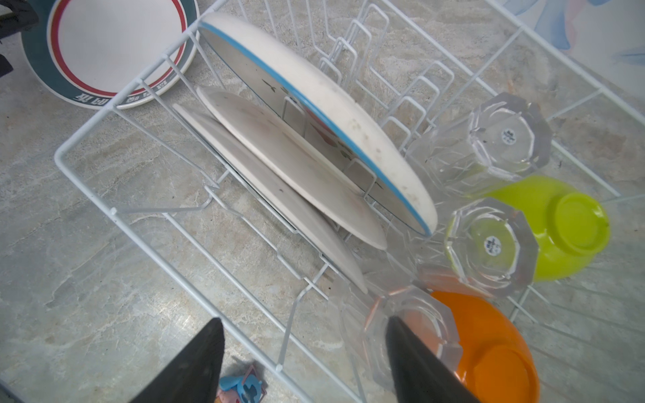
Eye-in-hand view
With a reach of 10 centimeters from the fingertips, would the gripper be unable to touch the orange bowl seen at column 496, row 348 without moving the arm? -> yes
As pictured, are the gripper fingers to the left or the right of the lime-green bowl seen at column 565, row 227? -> left
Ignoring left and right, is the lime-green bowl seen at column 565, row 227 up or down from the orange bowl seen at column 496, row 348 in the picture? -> up
